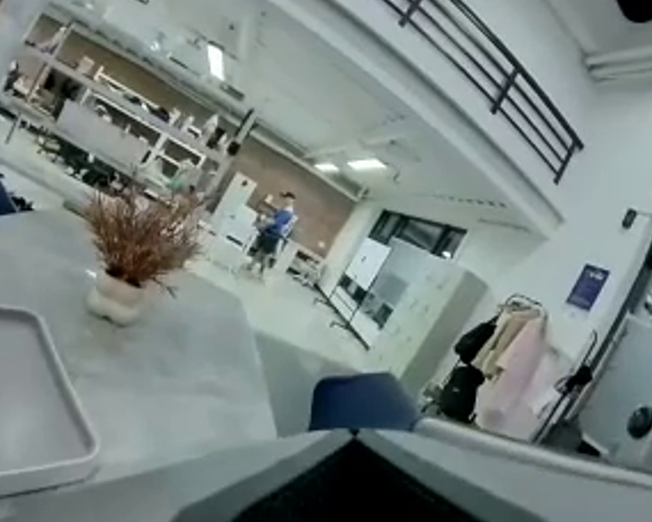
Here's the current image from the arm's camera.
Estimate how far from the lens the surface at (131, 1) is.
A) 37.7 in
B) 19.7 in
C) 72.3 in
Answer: C) 72.3 in
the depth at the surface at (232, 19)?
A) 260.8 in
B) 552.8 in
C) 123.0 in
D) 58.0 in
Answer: C) 123.0 in
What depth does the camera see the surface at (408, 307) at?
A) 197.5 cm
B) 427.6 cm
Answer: B) 427.6 cm
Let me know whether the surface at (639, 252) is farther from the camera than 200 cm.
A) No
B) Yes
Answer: B) Yes
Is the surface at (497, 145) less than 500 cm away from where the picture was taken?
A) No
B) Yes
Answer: B) Yes
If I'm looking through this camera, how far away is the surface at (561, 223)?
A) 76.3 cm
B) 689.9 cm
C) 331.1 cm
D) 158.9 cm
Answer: C) 331.1 cm
